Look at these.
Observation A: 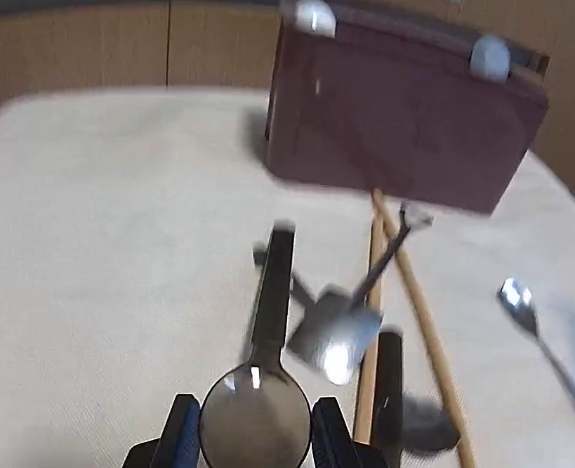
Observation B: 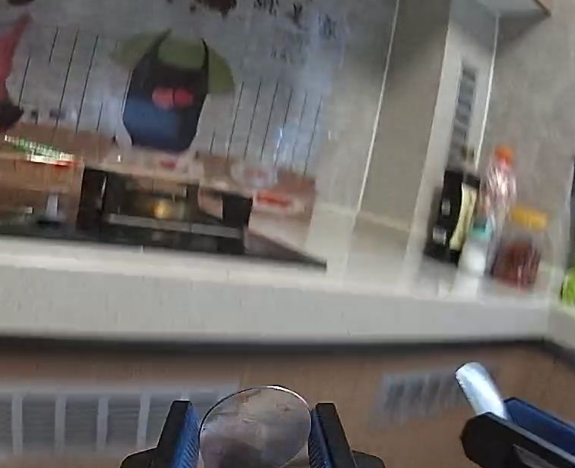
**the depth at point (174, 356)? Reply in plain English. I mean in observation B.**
Point (174, 356) has a depth from the camera of 37.8 cm.

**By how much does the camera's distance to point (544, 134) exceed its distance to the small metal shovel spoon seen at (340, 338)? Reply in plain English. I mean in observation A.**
Point (544, 134) is more remote from the camera than the small metal shovel spoon seen at (340, 338) by 32.0 cm.

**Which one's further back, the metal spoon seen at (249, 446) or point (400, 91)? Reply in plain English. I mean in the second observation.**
Of the pair the metal spoon seen at (249, 446) and point (400, 91), the one farther out is point (400, 91).

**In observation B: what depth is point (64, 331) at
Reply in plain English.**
From where the picture was taken, point (64, 331) is about 29.9 cm away.

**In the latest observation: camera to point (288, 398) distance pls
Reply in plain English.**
Measured from the camera, point (288, 398) is 12.2 cm away.

